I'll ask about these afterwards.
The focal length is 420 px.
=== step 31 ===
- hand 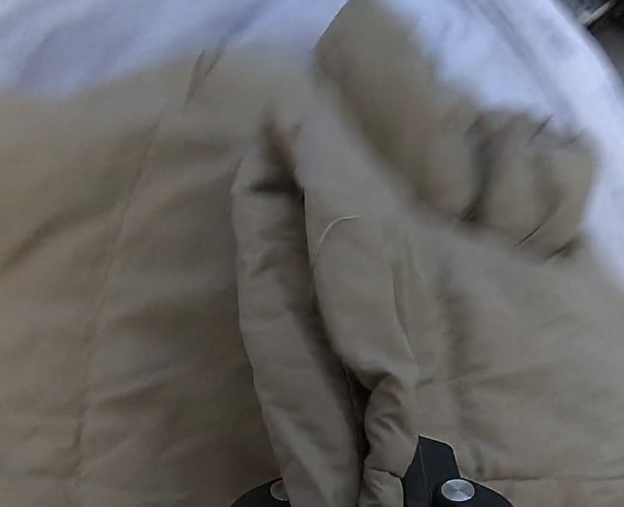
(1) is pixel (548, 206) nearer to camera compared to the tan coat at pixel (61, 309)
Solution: no
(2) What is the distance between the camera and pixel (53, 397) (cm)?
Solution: 9.8
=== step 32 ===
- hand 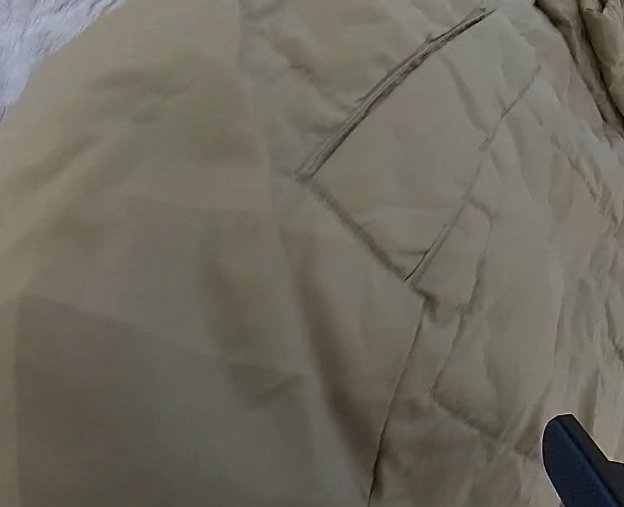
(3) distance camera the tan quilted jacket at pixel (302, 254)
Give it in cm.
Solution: 9.6
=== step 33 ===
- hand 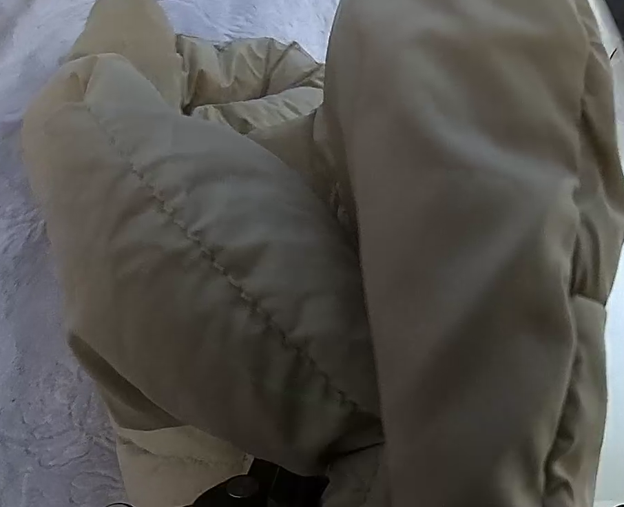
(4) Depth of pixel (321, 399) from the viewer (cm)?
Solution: 7.8
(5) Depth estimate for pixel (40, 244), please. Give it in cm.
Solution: 20.9
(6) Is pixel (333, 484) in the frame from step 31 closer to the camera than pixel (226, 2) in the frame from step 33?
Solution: yes
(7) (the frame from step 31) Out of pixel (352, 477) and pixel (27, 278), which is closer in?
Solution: pixel (352, 477)
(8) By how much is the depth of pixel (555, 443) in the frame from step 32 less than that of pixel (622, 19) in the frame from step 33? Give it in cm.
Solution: 93.4
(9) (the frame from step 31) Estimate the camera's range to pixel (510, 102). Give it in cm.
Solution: 38.8
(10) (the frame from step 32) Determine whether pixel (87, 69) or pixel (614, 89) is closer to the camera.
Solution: pixel (87, 69)
